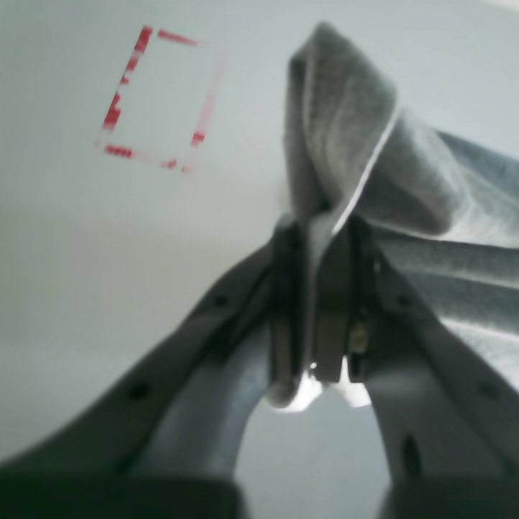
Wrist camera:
I'd like to know the width of the red rectangle at column 156, row 96. No need to be exact.
9 cm.
